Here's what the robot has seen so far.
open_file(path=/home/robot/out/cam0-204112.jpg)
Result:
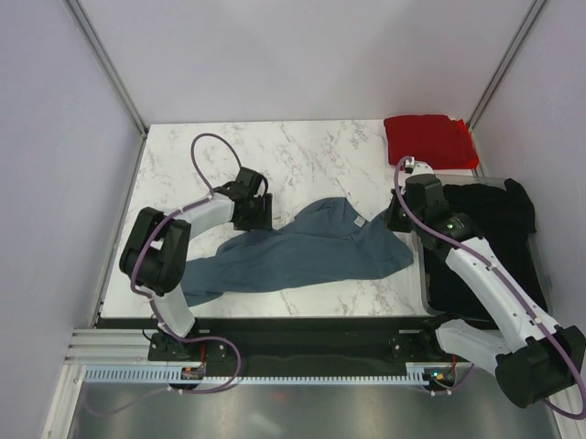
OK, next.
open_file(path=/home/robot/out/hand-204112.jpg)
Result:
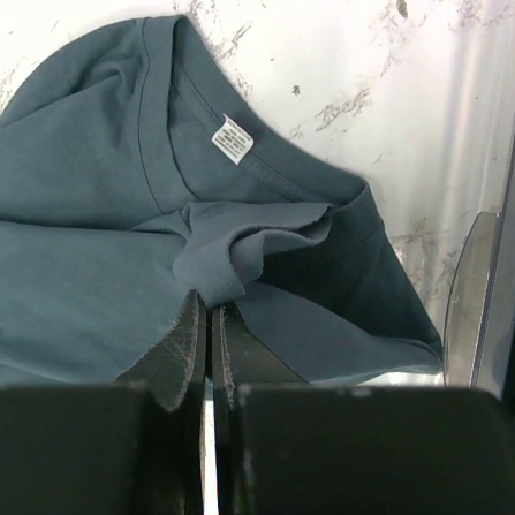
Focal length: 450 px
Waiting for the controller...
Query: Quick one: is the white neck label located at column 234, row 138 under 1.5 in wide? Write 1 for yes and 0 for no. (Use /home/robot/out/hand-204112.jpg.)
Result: 1
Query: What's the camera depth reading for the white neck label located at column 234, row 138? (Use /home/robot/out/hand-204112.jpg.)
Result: 12.1 in
